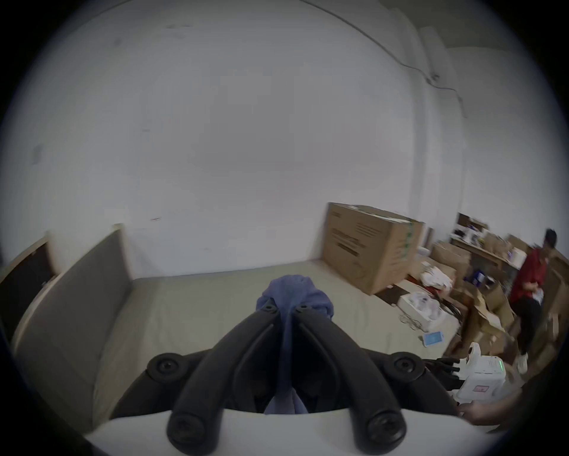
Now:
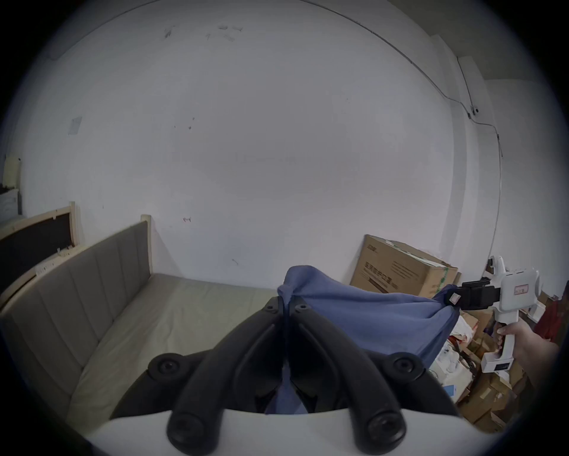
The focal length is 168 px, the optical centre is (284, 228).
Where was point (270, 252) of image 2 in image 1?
[238, 234]
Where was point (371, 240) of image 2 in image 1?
[335, 206]
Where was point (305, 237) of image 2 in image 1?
[269, 214]
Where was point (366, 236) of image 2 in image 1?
[330, 204]
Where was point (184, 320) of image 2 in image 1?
[171, 315]
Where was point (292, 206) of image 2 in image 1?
[251, 187]
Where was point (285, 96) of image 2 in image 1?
[230, 83]
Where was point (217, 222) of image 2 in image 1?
[183, 215]
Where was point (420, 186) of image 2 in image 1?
[377, 150]
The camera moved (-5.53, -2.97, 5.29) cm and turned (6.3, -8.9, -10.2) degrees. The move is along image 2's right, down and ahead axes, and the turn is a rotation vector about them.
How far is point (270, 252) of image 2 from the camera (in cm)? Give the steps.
Match in image 1: (238, 234)
Lens distortion: small
With the camera's turn undone = (238, 234) rotated by (-6.3, 8.9, 10.2) degrees = (263, 246)
Disparity in x = 263 − 270 = -7 px, too small to triangulate
Depth ≈ 107.6 cm
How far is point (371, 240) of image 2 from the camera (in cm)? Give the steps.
Match in image 1: (335, 206)
Lens distortion: too large to triangulate
Depth ≈ 115.9 cm
